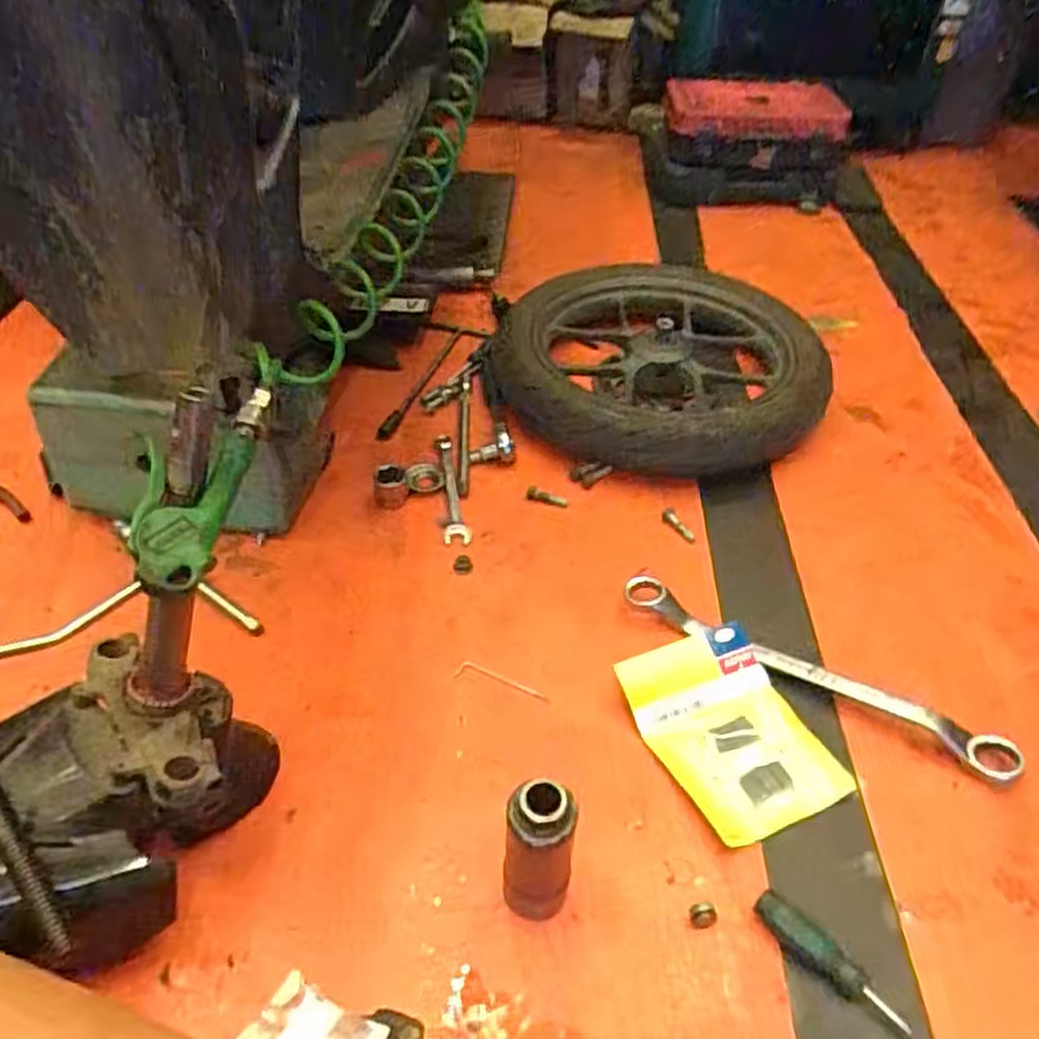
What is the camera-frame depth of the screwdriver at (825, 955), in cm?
59.2
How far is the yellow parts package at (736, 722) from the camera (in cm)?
74.1
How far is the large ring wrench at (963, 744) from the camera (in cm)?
78.6
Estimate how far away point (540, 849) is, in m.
0.571
